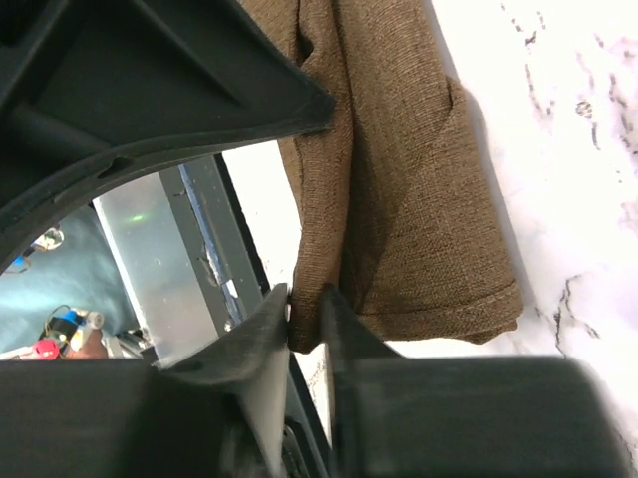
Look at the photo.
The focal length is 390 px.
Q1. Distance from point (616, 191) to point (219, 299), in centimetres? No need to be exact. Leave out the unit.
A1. 32

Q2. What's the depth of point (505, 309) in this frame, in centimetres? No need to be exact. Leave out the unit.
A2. 12

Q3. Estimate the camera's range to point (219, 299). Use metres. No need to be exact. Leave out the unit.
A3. 0.36

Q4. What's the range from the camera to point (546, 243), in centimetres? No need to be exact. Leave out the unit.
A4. 12

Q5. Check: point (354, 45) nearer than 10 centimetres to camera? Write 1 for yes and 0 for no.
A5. 0

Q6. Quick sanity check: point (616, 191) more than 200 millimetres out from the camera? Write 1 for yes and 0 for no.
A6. 0

